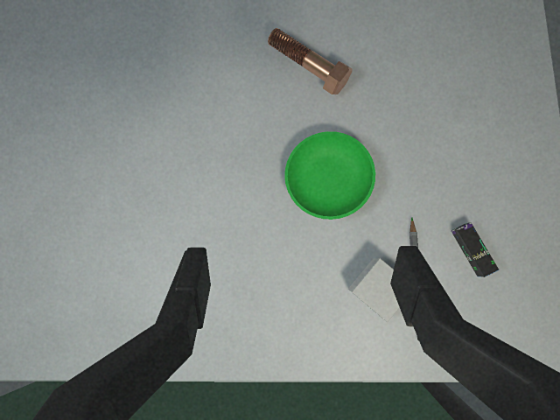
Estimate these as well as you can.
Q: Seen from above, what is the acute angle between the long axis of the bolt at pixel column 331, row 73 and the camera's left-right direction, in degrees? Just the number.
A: 38
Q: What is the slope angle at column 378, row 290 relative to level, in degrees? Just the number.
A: 0
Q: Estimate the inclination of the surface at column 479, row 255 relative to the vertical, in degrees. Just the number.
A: 90
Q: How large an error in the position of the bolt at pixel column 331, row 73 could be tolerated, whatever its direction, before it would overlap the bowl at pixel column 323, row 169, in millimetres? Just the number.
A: 44
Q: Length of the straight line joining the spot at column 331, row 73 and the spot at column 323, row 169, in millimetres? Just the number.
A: 98
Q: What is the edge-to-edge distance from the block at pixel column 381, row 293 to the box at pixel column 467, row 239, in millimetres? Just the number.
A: 67
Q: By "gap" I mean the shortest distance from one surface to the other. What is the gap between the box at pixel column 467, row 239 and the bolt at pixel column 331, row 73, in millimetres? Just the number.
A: 185
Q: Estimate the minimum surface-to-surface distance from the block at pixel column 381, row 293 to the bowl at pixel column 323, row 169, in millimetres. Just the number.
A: 49
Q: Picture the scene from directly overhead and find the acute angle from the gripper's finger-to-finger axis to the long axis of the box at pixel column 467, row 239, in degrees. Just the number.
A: 64
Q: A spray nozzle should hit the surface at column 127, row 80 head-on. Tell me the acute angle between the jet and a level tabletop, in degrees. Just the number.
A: 90
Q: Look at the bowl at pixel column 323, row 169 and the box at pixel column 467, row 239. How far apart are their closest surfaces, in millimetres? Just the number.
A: 89
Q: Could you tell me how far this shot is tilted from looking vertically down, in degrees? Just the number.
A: 10
